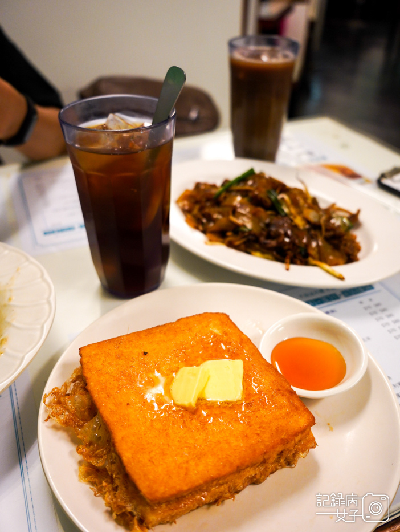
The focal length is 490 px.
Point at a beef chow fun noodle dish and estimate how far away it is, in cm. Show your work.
Pixel: (272, 221)
Endpoints: (180, 197), (359, 245)
Apparent size = sqrt((359 - 180)**2 + (245 - 197)**2) = 185 px
Physical size ~ 16.1 cm
Distance from the camera = focal length * physical size / apparent size = 490 * 16.1 / 185 = 42.6 cm
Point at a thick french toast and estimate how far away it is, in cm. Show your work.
Pixel: (199, 434)
Endpoints: (81, 364), (293, 463)
Apparent size = sqrt((293 - 81)**2 + (463 - 364)**2) = 234 px
Physical size ~ 12.7 cm
Distance from the camera = focal length * physical size / apparent size = 490 * 12.7 / 234 = 26.6 cm
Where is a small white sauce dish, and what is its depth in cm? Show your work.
Pixel: (324, 334)
Endpoints: (274, 324), (366, 367)
Apparent size = sqrt((366 - 274)**2 + (367 - 324)**2) = 102 px
Physical size ~ 6.7 cm
Distance from the camera = focal length * physical size / apparent size = 490 * 6.7 / 102 = 32.2 cm
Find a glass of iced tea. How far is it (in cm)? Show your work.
Pixel: (122, 187)
Endpoints: (110, 94), (136, 295)
Apparent size = sqrt((136 - 110)**2 + (295 - 94)**2) = 203 px
Physical size ~ 13.8 cm
Distance from the camera = focal length * physical size / apparent size = 490 * 13.8 / 203 = 33.3 cm
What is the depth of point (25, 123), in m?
0.542
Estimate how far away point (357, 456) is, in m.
0.272
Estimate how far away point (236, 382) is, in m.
0.277
